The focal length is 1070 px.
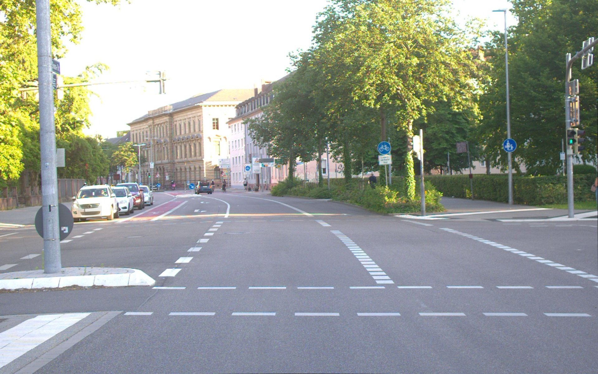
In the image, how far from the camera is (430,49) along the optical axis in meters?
43.9

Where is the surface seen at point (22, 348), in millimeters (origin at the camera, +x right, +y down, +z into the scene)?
(-2476, 1487, 9642)

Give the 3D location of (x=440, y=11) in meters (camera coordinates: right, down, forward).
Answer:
(5.80, -6.87, 43.02)

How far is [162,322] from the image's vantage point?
37.8 ft

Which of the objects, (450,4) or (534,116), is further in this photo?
(534,116)

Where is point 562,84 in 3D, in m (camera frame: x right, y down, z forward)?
(11.22, -4.13, 45.16)

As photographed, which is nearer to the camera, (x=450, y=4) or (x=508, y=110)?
(x=450, y=4)

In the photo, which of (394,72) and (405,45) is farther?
(405,45)

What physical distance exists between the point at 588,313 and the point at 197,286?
567 centimetres

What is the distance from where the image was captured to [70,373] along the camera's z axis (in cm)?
844

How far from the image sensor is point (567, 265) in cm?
1876

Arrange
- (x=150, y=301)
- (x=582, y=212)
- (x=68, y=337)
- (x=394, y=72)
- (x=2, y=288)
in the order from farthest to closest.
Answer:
(x=394, y=72)
(x=582, y=212)
(x=2, y=288)
(x=150, y=301)
(x=68, y=337)

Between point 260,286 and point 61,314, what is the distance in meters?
3.79

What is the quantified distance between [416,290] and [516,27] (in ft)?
112

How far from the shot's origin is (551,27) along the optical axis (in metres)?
48.7

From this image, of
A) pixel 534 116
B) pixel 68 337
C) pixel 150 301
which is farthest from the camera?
pixel 534 116

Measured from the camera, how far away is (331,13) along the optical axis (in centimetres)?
4998

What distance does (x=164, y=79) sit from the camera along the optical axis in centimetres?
4151

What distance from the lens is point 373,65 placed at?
4174cm

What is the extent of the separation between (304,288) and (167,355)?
20.1 ft

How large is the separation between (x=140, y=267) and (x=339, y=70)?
83.1ft

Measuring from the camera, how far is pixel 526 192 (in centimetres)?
4811

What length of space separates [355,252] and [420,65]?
66.6 ft
